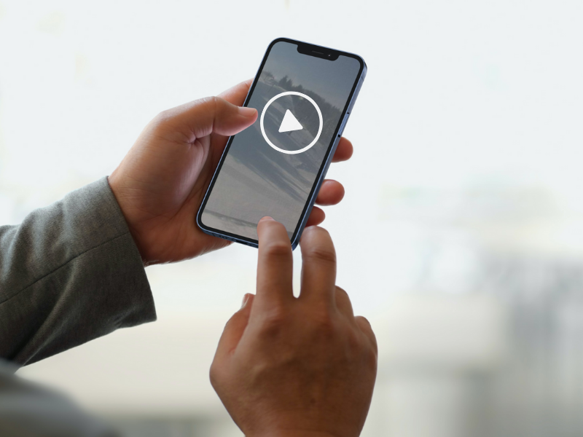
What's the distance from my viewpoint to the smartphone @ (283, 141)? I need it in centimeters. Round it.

34 centimeters.

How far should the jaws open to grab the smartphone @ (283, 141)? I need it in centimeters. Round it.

7 centimeters.

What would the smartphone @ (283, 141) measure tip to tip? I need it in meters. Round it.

0.14 meters.

